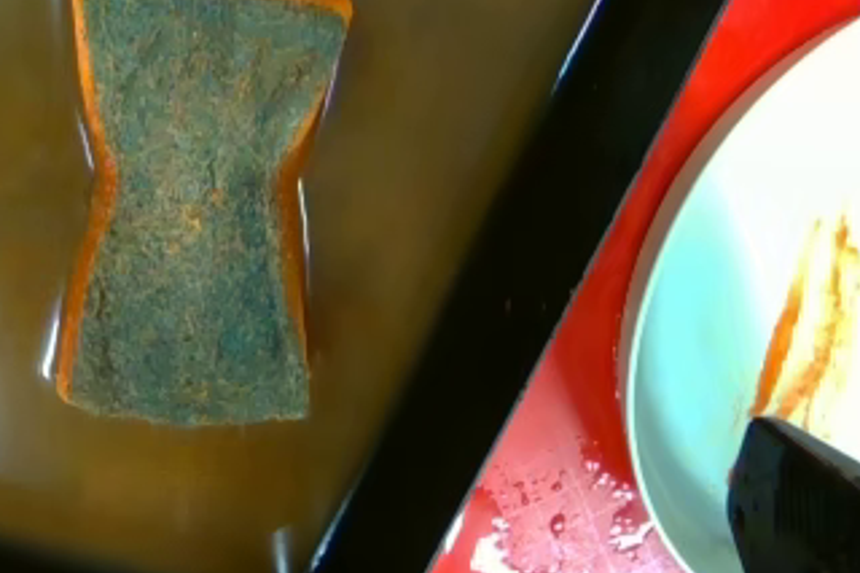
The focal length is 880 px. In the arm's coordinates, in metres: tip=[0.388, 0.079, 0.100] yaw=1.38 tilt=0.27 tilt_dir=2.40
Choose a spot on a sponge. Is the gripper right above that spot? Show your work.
Sponge: pixel (197, 197)
Spot straight below the gripper: (238, 237)
Error right in the picture ≈ -0.008 m
Error up in the picture ≈ 0.009 m
Picture right, in the arm's axes = (cos(yaw), sin(yaw)) = (cos(1.38), sin(1.38)) = (0.190, 0.982)
Picture up, in the arm's axes = (-sin(yaw), cos(yaw)) = (-0.982, 0.190)
Move = error right × picture right + error up × picture up = -0.008 × (0.190, 0.982) + 0.009 × (-0.982, 0.190) = (-0.010, -0.006) m
New position = tip + move = (0.388, 0.079) + (-0.010, -0.006) = (0.378, 0.073) m
Length of the move = √((-0.010)² + (-0.006)²) = 0.012 m
Lined up (within 0.02 m)? 0.012 < 0.02, so yes
